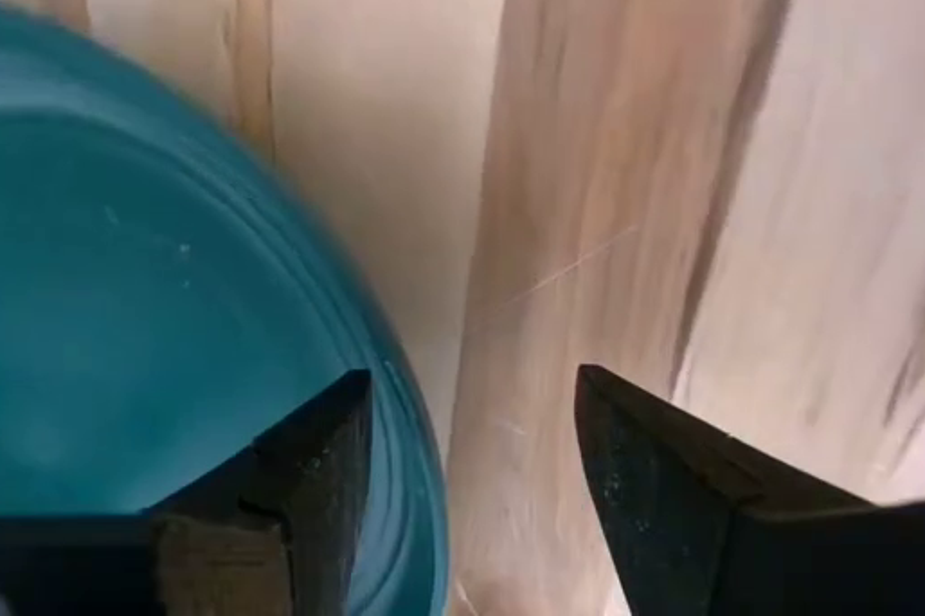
### Does the dark teal plate at (67, 292) lie closer than 2.3 inches to the tips of the claw?
no

